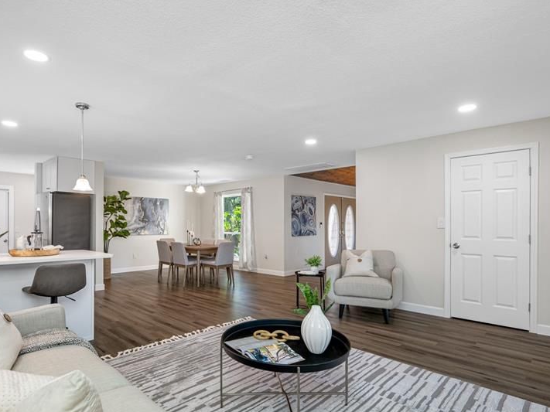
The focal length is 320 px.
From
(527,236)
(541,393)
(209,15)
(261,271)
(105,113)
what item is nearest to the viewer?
(209,15)

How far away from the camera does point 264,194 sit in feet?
26.4

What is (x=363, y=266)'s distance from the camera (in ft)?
14.6

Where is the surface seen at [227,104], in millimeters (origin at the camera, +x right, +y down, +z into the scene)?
(-489, -979, 3198)

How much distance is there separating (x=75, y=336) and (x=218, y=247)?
426cm

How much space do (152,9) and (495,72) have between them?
253cm

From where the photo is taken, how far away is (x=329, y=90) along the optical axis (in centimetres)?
297

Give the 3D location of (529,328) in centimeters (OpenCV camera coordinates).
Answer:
(280, 139, 391)

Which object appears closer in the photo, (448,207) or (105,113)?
(105,113)

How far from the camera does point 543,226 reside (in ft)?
12.9

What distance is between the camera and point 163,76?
8.33 ft

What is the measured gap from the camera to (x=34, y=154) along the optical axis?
16.9ft

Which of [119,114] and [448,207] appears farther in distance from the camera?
[448,207]

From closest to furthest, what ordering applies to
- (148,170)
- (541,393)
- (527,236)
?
(541,393) < (527,236) < (148,170)

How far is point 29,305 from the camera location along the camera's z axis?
9.26ft

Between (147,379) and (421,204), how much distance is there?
401cm

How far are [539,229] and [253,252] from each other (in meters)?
5.53

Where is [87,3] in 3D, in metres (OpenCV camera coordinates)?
(-1.01, -1.08, 1.69)

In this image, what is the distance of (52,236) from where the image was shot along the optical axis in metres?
5.35

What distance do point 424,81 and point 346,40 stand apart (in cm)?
101

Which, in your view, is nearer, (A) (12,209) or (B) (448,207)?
(B) (448,207)

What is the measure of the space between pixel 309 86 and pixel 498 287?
331 cm

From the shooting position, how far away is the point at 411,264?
4718 millimetres
